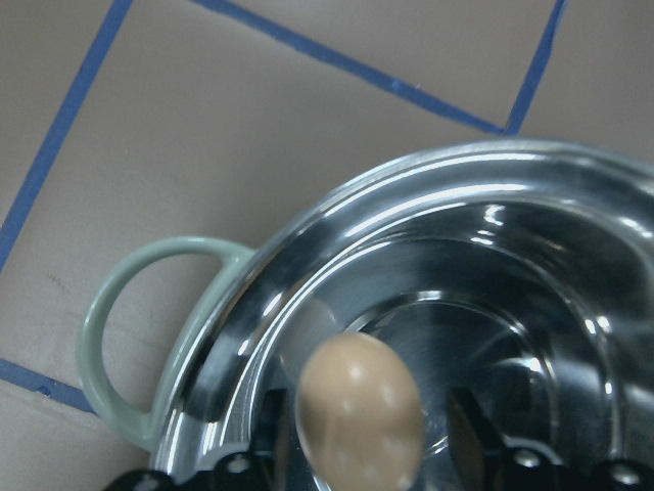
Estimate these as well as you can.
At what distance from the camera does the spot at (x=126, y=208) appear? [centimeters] 27.8
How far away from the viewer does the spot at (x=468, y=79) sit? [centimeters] 30.8
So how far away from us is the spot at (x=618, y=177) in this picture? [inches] 6.8
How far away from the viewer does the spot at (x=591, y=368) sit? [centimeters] 23.6
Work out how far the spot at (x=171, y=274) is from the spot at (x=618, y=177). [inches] 9.1
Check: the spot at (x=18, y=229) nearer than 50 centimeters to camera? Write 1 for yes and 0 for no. 1
